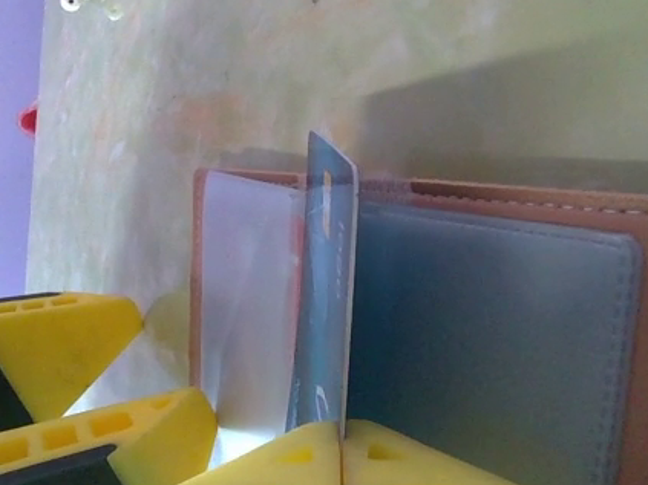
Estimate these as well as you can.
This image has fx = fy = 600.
Tell me how far it is between the point at (647, 285) and the point at (339, 380). Give it in inches.

About 1.9 inches, straight-line.

Measured from the camera, is the blue credit card at pixel (328, 279) farther than the point at (71, 184)? Yes or no?

no

How much more distant than the point at (647, 285) is the point at (339, 380)? Give it in inches.

The gap is 0.9 inches.

Order the point at (235, 296) and the point at (596, 144) by distance to the camera: which is closest?

The nearer one is the point at (596, 144).

Check whether the distance from the camera to the point at (555, 433) exceeds 2 inches. Yes or no?

yes

